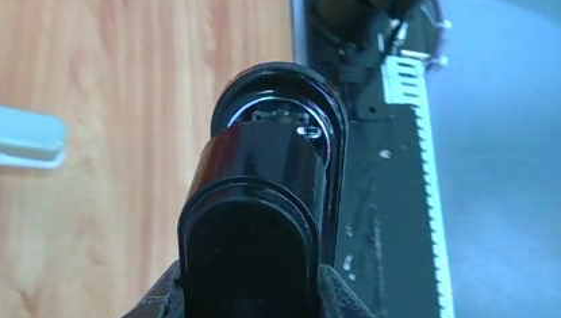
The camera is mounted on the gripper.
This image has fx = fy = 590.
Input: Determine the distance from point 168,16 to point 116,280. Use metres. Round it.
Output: They're about 0.23 metres apart.
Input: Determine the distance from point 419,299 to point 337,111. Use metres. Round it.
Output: They're about 0.37 metres apart.
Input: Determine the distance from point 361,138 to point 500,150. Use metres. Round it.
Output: They're about 0.15 metres apart.
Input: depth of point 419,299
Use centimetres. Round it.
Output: I'd estimate 48 centimetres.
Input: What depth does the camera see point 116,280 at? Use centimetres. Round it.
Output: Maybe 41 centimetres.
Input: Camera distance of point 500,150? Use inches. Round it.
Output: 23 inches from the camera.
